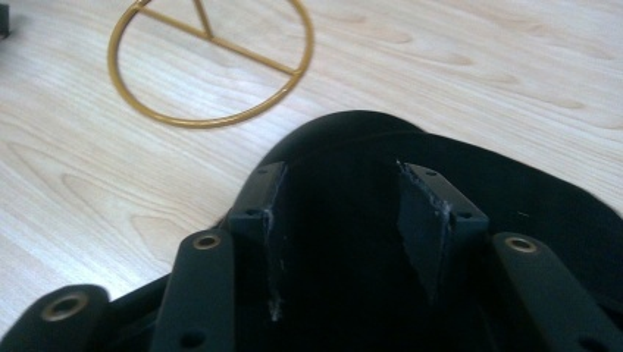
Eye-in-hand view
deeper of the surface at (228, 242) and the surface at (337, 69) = surface at (337, 69)
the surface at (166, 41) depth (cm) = 25.5
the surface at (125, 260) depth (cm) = 19.2
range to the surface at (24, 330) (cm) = 5.0
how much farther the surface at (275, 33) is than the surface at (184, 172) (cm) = 4.6
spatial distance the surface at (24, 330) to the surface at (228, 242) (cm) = 3.5
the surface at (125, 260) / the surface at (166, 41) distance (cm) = 17.1
